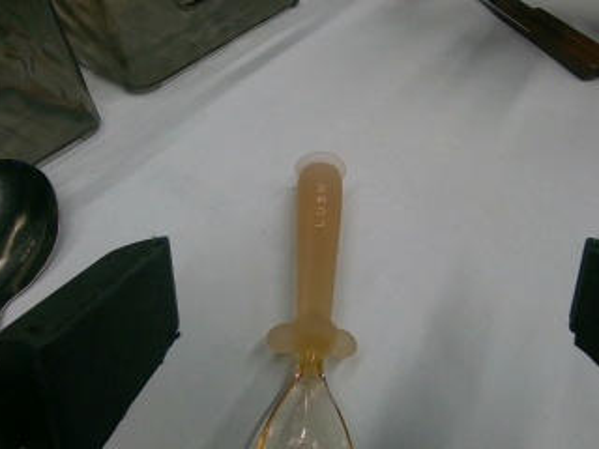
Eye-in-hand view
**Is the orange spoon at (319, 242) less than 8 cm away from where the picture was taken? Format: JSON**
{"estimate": false}

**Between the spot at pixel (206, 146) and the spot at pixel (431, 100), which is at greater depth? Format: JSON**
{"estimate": "spot at pixel (431, 100)"}

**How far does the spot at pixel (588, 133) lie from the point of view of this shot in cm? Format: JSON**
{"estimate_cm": 20.8}

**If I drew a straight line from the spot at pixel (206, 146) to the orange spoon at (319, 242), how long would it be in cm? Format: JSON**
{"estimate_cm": 8.1}

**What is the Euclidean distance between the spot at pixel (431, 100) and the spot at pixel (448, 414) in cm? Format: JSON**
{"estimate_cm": 16.5}

